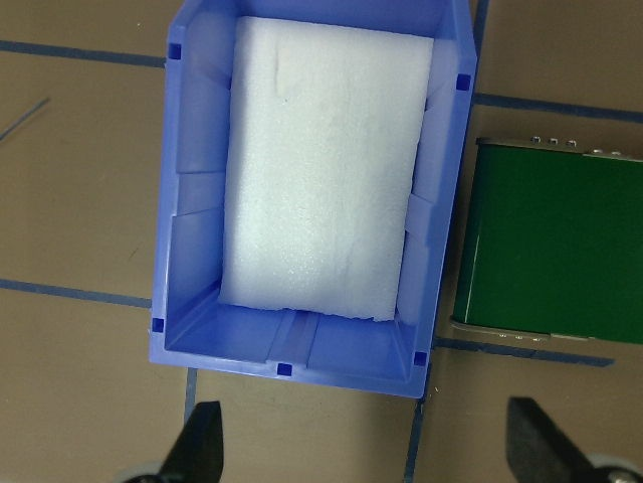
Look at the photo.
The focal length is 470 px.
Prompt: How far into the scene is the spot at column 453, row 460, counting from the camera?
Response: 48.8 cm

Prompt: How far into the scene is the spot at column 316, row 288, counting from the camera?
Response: 43.6 cm

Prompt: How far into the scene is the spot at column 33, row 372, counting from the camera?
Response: 49.9 cm

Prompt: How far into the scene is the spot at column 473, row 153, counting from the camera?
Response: 43.8 cm

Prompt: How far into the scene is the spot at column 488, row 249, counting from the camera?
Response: 38.2 cm

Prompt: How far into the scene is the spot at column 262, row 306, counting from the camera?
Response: 44.1 cm

